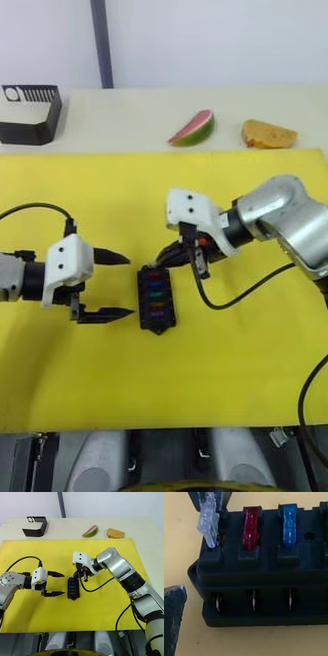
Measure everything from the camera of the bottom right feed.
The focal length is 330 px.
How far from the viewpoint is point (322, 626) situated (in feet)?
0.468

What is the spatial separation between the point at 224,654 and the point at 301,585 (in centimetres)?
4.5

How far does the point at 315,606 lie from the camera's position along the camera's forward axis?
0.456 ft

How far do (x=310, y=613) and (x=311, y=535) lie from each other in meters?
0.034

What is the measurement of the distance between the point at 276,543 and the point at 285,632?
4.0cm

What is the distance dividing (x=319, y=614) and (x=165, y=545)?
96 mm

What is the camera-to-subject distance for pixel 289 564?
129 mm

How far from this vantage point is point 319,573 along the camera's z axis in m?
0.127

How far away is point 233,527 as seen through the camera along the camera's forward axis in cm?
14.2

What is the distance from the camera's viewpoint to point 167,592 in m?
0.092

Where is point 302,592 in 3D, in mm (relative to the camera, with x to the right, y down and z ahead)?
(24, 8, 136)

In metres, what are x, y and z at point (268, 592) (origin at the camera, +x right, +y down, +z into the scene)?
(0.010, 0.008, 0.137)

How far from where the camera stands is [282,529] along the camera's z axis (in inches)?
5.30

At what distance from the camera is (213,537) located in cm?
13.1

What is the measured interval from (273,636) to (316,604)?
0.024 meters

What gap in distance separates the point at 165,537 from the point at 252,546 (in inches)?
3.00

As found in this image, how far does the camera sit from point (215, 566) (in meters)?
0.131

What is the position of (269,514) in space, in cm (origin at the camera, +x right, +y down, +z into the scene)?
(1.1, -2.7, 14.6)
